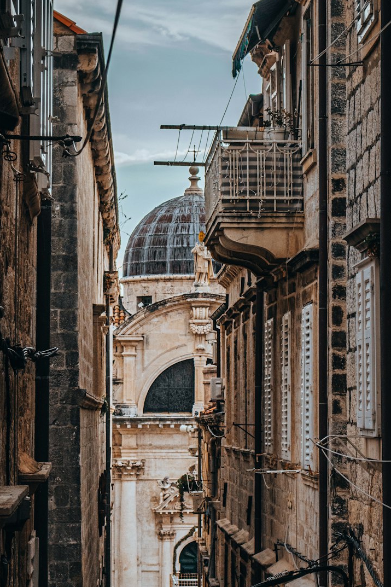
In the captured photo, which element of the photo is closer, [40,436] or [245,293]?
[40,436]

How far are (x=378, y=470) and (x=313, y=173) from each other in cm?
455

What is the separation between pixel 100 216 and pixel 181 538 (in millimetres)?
24377

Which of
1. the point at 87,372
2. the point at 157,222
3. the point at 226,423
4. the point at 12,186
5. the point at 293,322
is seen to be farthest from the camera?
the point at 157,222

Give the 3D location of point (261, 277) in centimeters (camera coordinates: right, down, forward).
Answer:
(88, -22, 1564)

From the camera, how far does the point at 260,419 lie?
1628cm

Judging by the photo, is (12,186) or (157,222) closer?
(12,186)

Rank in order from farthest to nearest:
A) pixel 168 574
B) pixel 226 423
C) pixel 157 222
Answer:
pixel 157 222, pixel 168 574, pixel 226 423

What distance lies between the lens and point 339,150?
11.3 meters

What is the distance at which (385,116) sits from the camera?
27.5 ft

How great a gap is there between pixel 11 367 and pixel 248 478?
36.3 ft

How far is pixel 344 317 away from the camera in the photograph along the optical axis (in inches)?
429

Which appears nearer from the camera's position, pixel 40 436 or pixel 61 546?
pixel 40 436

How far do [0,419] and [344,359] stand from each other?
4294mm

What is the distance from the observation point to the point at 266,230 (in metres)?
13.5

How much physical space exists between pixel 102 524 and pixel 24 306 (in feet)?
49.2

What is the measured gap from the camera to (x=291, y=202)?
13337mm

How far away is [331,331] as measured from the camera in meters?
10.9

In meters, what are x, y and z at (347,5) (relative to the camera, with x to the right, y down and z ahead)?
(1.37, -2.58, 10.44)

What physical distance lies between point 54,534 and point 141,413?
120ft

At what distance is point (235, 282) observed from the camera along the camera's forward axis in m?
22.1

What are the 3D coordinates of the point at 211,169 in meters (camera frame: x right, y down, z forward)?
(0.20, -1.54, 14.41)

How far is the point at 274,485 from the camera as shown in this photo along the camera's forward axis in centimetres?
1495
